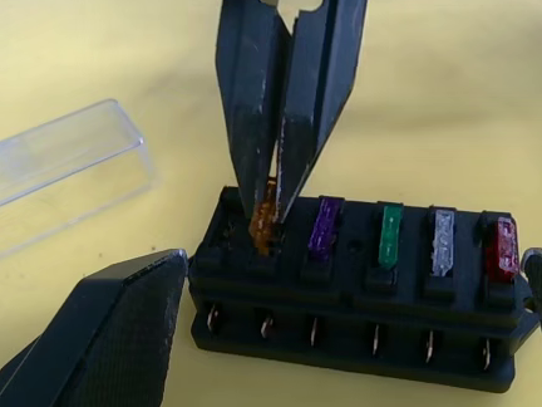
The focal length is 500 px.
Roughly how much farther back than point (142, 341) is point (502, 87)? -> Approximately 16.0 centimeters
Roughly how much farther back than point (63, 366) is point (338, 343)? -> Approximately 8.4 centimeters
What's the z-distance of point (358, 27) from the camera? -> Approximately 11.3 centimeters
How much distance lies between point (358, 27) and point (63, 366), point to point? -> Approximately 9.1 centimeters
Compute the depth of point (247, 135) in camera coordinates. -> Approximately 12.1 centimeters
Compute the depth of point (272, 127) in camera coordinates. -> Approximately 12.3 centimeters
